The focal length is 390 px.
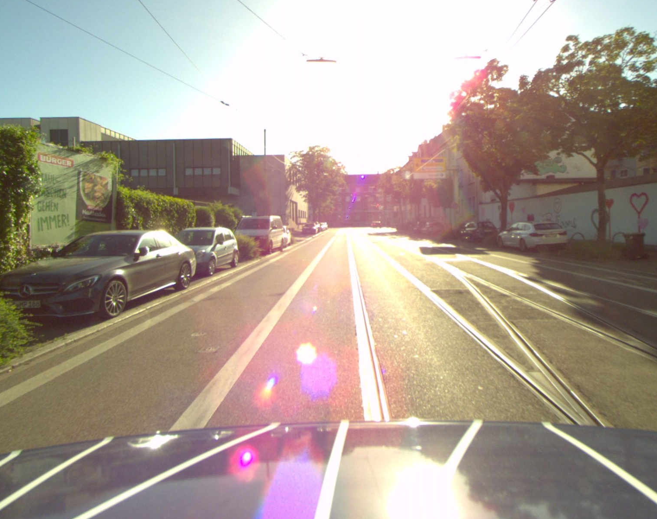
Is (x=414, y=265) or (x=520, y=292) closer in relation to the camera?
(x=520, y=292)

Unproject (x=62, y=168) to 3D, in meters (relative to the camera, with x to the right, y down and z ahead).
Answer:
(-7.18, -2.49, 10.81)

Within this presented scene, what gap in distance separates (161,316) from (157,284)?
908 millimetres

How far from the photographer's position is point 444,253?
60.7 feet

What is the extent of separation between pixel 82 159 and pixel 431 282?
10.5 meters

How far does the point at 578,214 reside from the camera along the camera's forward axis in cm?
2006

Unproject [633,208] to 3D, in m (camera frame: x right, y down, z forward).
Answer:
(13.00, -2.16, 16.06)

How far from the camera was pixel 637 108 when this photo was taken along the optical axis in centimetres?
1228

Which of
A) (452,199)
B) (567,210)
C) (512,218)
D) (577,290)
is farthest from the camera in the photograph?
(452,199)

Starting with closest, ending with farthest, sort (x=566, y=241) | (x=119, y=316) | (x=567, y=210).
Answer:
(x=119, y=316) → (x=566, y=241) → (x=567, y=210)

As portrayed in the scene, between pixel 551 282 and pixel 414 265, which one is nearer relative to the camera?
pixel 551 282

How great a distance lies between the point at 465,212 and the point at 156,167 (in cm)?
4262

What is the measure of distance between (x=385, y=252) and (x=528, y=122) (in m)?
8.51

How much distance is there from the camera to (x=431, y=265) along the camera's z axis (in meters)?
13.9

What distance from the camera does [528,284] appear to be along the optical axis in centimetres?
962

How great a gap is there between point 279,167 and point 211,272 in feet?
162

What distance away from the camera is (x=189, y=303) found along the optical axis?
28.6 feet

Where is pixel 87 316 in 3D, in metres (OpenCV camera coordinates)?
(-3.68, 0.84, 6.32)

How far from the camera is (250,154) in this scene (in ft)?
193

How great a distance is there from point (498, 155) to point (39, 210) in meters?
20.8

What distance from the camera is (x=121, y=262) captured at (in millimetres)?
7480

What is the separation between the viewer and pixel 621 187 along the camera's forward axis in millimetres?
18415

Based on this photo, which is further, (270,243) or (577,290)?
(270,243)
